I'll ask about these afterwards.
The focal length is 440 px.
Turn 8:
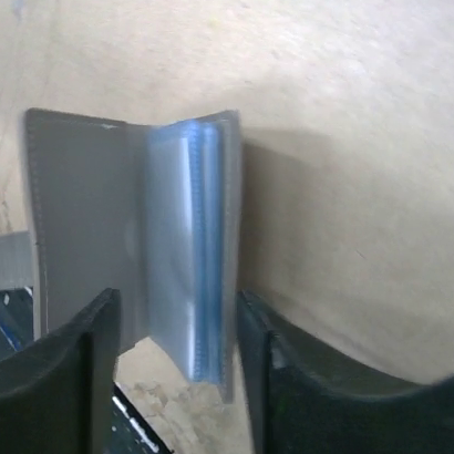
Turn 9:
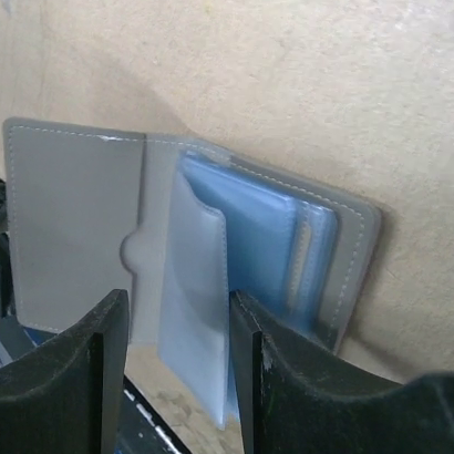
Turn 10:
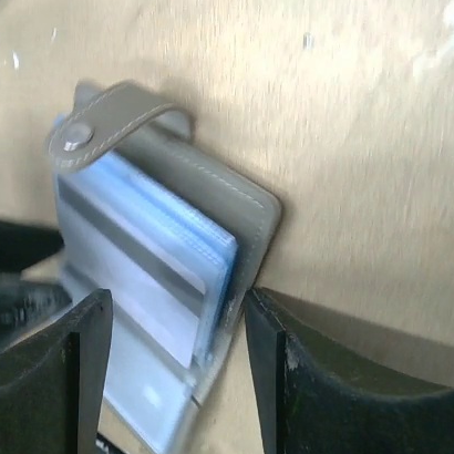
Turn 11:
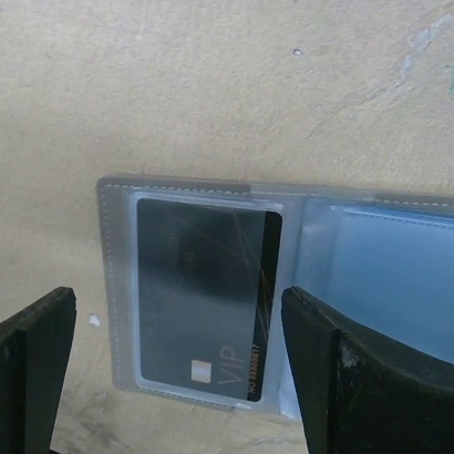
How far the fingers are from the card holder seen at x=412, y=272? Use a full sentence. Right now, the card holder seen at x=412, y=272 is 8 centimetres from the gripper tips.
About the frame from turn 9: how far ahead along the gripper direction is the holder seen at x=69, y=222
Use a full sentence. Along the tool axis, the holder seen at x=69, y=222 sits beyond the tool tip by 4 centimetres.
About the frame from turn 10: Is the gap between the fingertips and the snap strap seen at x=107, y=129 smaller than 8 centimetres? Yes.
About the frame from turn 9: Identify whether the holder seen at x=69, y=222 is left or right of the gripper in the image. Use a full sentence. To line up with the holder seen at x=69, y=222, the gripper must shift left.
